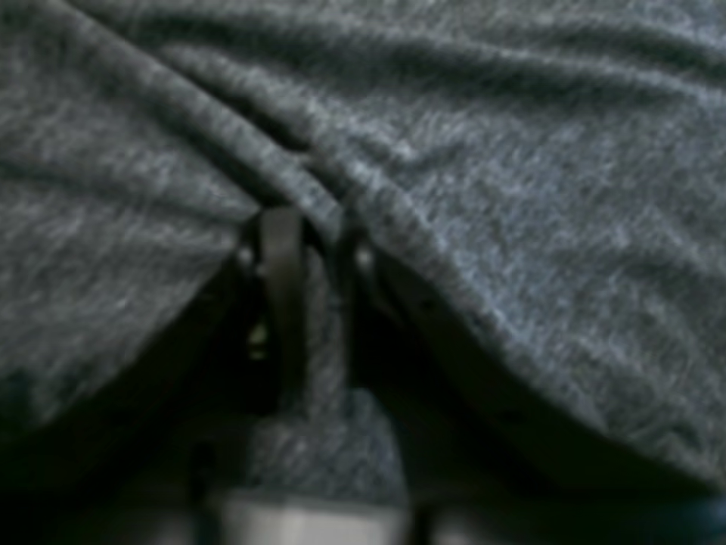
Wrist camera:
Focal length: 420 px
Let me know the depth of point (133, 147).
It's roughly 10 cm from the lens.
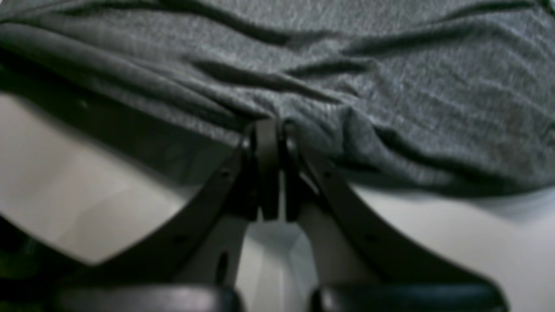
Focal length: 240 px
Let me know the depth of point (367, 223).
It's roughly 6 cm from the lens.
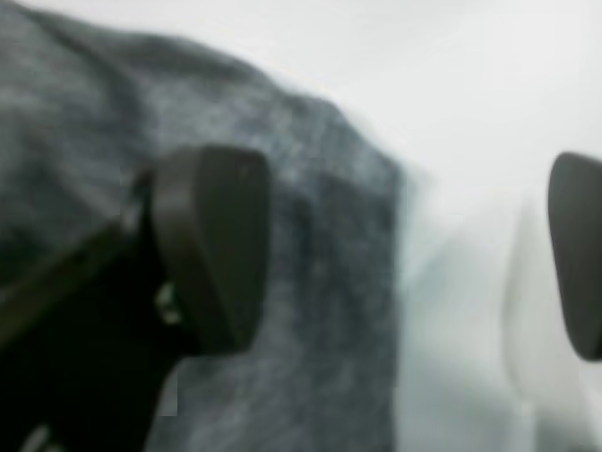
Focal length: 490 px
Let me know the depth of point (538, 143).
It's roughly 12 cm from the lens.
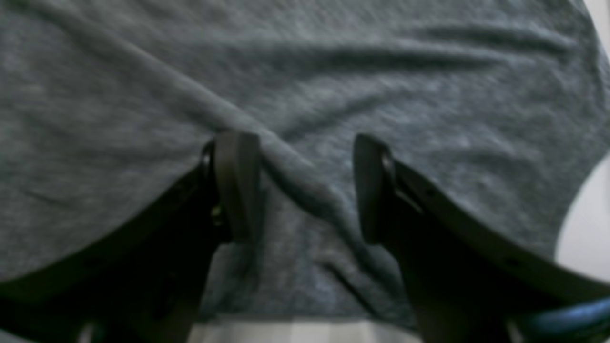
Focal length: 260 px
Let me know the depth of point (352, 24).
It's roughly 15 cm from the lens.
